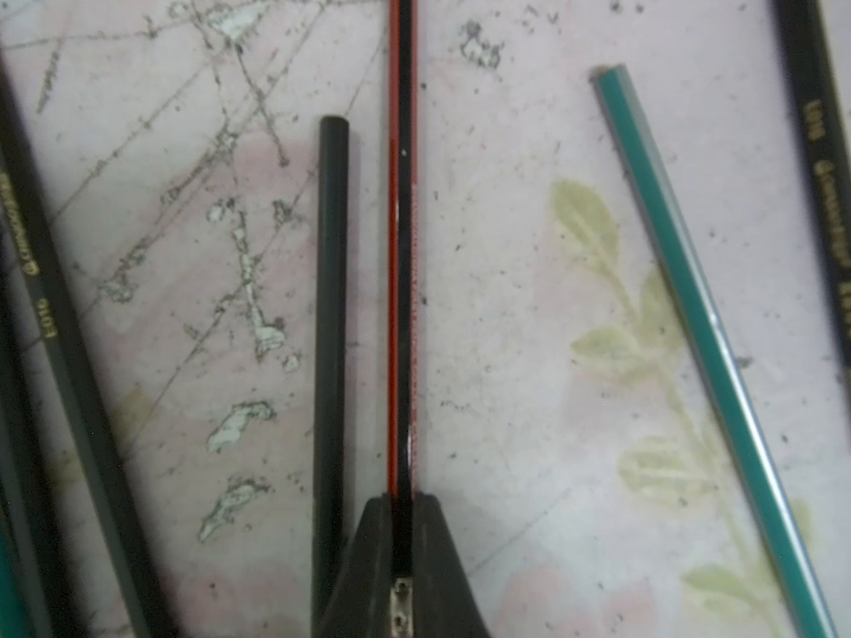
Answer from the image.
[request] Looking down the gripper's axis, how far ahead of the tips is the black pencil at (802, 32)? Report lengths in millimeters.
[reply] Approximately 58mm.
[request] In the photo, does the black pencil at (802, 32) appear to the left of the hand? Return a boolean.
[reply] False
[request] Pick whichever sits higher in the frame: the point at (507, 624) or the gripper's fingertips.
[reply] The gripper's fingertips.
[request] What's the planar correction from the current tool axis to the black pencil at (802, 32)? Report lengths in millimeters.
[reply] Right: 105mm and up: 101mm.
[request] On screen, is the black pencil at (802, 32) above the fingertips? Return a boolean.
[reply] True.
